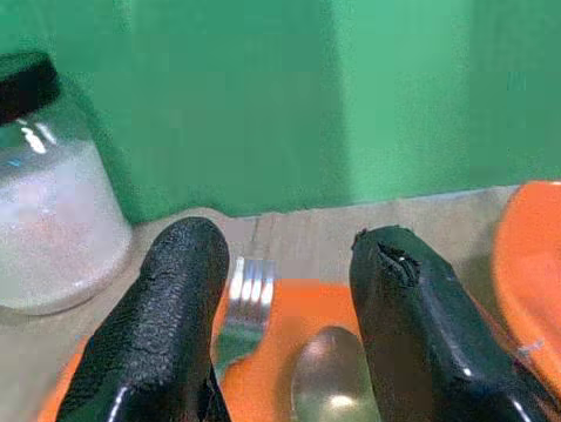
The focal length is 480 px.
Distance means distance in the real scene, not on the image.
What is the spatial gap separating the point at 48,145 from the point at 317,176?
0.615ft

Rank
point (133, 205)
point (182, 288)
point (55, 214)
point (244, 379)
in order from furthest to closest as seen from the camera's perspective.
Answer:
1. point (133, 205)
2. point (55, 214)
3. point (244, 379)
4. point (182, 288)

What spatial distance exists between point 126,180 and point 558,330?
0.976 ft

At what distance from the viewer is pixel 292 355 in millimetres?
246

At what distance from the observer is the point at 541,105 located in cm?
32.4

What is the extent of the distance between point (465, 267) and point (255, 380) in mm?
144

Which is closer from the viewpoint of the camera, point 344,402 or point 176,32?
point 344,402

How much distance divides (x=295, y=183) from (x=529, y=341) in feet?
0.702

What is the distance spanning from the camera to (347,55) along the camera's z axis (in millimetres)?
313

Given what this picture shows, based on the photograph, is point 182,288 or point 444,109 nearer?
point 182,288

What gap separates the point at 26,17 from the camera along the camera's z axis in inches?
12.12

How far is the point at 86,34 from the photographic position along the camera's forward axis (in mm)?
313

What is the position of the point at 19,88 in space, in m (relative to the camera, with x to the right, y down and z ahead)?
(-0.145, -0.068, 0.255)

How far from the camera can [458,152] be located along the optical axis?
0.345 metres

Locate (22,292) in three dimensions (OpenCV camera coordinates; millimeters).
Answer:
(-167, 53, 300)

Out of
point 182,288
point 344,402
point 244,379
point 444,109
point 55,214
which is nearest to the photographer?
point 182,288

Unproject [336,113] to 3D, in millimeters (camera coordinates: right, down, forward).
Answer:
(38, -68, 334)

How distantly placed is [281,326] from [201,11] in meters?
0.201

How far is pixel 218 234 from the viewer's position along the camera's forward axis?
0.306 ft

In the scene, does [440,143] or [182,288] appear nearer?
[182,288]

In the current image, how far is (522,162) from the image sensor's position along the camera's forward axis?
0.347 m

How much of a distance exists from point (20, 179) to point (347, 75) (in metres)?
0.215

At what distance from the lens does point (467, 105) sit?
32.7cm
